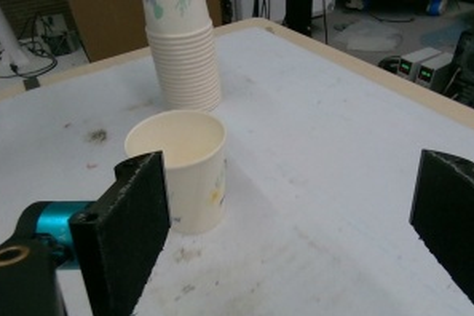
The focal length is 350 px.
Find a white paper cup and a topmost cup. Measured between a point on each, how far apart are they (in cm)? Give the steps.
White paper cup: pixel (184, 133), depth ~ 27.9 cm
Topmost cup: pixel (174, 16), depth ~ 34.1 cm
Gap in the image plane ~ 12.8 cm
Depth gap = 34.1 - 27.9 = 6.2 cm
Distance = sqrt(gap in the image plane**2 + depth gap**2) = sqrt(12.8**2 + 6.2**2) = 14.2 cm
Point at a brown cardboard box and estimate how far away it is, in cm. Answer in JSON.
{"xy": [109, 19], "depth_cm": 165.8}
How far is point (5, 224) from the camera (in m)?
0.302
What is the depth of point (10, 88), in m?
0.526
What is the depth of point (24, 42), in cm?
193.9
